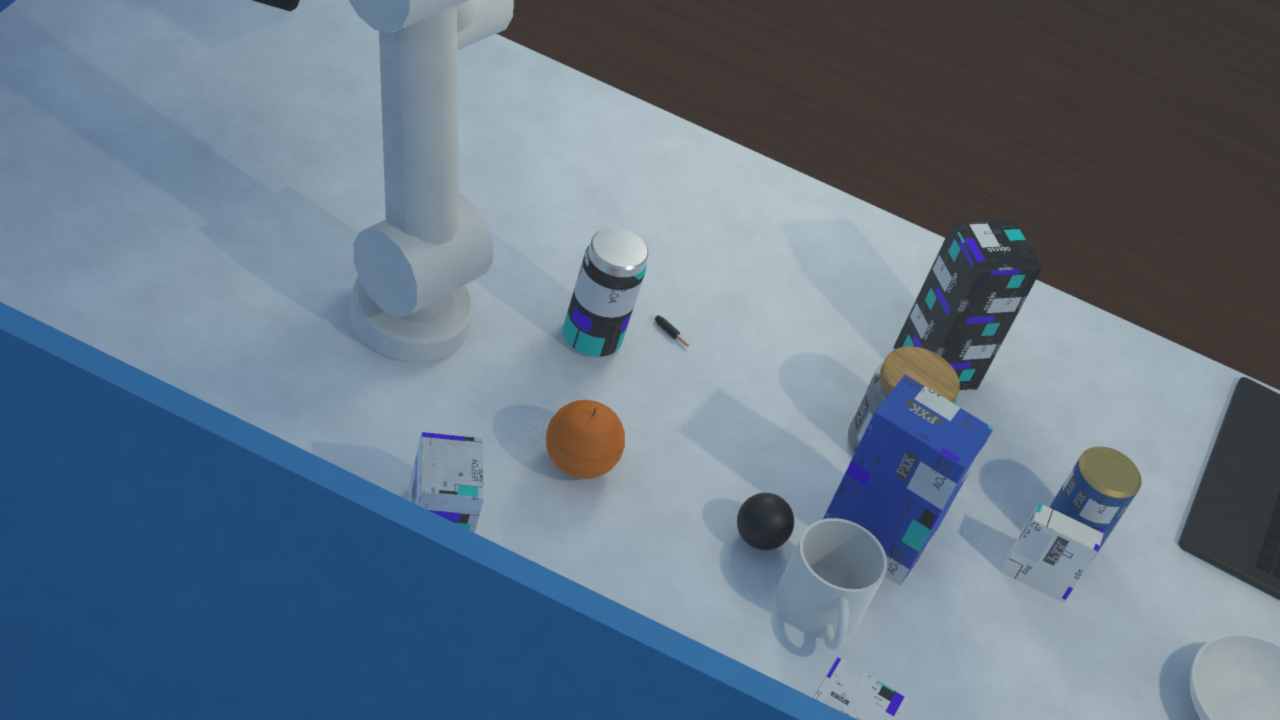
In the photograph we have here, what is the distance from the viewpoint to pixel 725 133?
3447 mm

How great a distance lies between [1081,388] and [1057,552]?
1.051 feet

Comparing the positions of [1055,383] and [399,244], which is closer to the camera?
[399,244]

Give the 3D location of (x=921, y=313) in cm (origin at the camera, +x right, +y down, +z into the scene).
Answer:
(30.4, -5.0, 209.9)

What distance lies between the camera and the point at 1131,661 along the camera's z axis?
6.339 feet

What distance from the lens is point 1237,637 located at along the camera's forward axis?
193.2 centimetres

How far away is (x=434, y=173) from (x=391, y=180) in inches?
1.77

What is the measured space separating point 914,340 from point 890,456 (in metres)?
0.305

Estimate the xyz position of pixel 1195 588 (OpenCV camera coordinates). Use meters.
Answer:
(0.578, 0.238, 2.021)

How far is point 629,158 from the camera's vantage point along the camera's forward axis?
2.279 meters

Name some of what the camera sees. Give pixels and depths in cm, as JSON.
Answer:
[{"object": "mug", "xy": [840, 566], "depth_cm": 190.7}, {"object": "box", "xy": [449, 477], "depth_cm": 177.5}]

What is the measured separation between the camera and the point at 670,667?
3.999 feet

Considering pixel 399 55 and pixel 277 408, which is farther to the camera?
pixel 277 408

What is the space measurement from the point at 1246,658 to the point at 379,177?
3.442 feet

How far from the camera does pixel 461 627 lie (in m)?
1.277

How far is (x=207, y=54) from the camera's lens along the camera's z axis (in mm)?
2229

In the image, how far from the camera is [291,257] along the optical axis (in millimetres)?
2040

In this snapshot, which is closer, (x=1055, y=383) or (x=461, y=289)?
(x=461, y=289)
